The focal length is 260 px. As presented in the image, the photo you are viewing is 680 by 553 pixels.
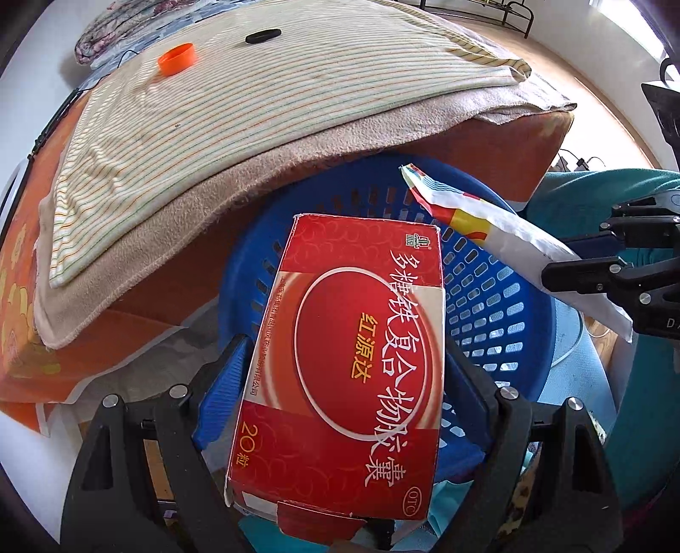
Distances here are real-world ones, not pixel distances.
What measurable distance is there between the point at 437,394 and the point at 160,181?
0.18m

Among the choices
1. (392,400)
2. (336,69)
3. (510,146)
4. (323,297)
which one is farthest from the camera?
(510,146)

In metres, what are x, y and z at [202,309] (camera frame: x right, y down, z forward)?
(-0.157, 0.046, 0.266)

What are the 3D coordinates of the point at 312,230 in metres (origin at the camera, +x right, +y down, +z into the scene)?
(-0.014, -0.018, 0.122)

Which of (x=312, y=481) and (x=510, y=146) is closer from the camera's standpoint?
(x=312, y=481)

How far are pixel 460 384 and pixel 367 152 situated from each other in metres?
0.13

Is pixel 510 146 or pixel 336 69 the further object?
pixel 510 146

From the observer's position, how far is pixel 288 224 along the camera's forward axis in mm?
214

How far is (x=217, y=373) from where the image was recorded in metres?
0.08

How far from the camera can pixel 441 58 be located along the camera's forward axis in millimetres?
191

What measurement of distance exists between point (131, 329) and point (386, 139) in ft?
0.95

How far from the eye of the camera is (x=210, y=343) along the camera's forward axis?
37.6cm

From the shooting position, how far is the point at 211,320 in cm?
37.7

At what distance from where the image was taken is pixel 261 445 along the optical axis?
0.229 feet

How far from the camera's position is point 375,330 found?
92 millimetres

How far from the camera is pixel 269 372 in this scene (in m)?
0.09

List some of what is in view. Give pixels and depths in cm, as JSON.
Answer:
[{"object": "flat red carton", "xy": [353, 349], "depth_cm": 8.8}]

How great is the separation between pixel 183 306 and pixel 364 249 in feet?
0.71
